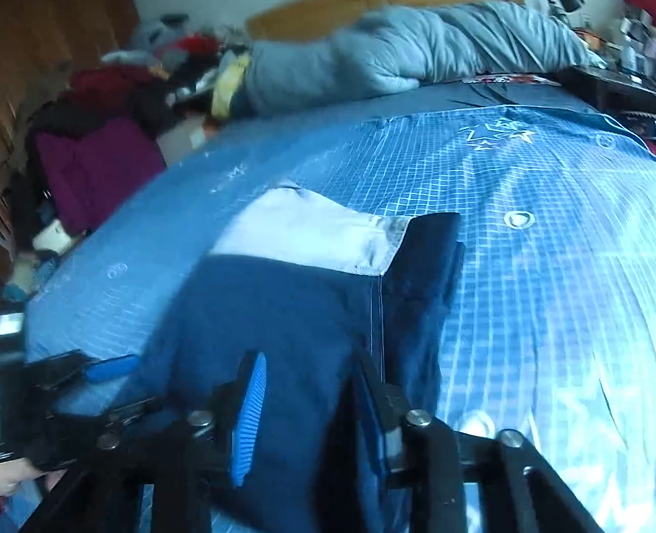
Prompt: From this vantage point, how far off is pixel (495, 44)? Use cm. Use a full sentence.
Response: The distance between the lens and pixel (495, 44) is 81.0 cm.

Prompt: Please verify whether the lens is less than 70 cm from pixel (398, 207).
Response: Yep

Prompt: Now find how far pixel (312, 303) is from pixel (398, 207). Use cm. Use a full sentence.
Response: The straight-line distance between pixel (398, 207) and pixel (312, 303) is 19.7 cm.

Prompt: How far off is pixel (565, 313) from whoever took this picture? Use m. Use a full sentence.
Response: The distance from the camera to pixel (565, 313) is 0.193 m.

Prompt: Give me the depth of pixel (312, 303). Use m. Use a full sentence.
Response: Looking through the camera, pixel (312, 303) is about 0.225 m away.

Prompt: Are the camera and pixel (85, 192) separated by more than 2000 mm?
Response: Nope

